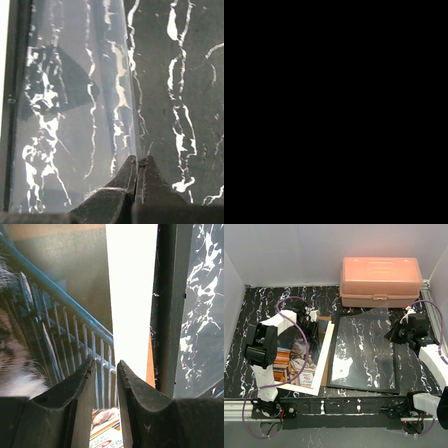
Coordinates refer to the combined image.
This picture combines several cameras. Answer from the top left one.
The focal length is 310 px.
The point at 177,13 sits 25.9 cm from the camera.
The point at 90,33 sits 31.5 cm from the camera.
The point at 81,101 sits 32.5 cm from the camera.
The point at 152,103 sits 27.6 cm from the camera.
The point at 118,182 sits 10.4 cm from the camera.
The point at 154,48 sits 27.3 cm from the camera.
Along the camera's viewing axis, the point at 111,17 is 29.9 cm out.
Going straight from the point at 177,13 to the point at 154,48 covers 3.5 cm.
